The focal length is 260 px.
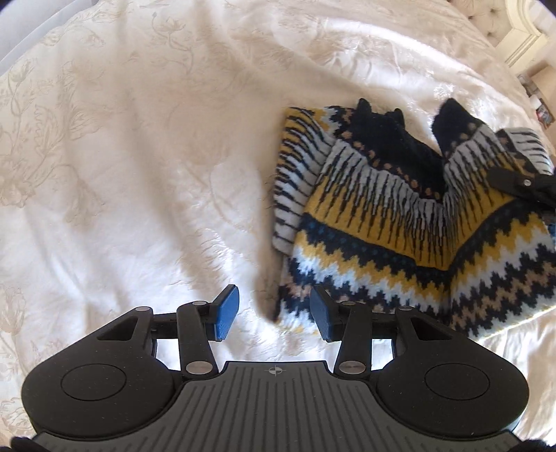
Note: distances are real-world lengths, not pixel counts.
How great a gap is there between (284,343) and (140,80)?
0.301 meters

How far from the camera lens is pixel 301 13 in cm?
36.7

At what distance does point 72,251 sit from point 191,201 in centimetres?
11.7

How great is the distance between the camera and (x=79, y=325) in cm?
15.7

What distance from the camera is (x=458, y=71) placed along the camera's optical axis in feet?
1.608

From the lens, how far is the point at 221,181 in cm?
21.7

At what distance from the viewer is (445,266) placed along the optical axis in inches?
9.53

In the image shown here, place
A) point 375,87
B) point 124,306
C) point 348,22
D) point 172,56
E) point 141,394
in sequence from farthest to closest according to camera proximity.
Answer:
point 348,22
point 375,87
point 172,56
point 124,306
point 141,394

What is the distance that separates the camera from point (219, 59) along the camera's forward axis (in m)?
0.266

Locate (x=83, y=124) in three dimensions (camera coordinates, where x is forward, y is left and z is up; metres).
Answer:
(0.186, 0.187, 0.106)

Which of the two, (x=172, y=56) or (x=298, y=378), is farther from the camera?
(x=172, y=56)

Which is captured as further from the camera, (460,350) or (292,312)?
(292,312)

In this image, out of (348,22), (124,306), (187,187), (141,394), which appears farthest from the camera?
(348,22)

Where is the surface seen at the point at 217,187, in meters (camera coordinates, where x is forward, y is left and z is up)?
(0.214, 0.048, 0.039)

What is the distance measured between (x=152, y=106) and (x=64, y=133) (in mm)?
99

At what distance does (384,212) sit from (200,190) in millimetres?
178

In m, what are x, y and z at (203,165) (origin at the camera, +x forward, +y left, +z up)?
(0.216, 0.062, 0.059)

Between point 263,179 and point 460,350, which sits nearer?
point 460,350

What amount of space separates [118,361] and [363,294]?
0.674 ft

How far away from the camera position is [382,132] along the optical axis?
0.881 ft

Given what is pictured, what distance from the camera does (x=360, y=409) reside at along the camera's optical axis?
46mm

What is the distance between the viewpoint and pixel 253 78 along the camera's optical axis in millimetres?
259

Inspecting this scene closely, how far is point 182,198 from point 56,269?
0.133 metres
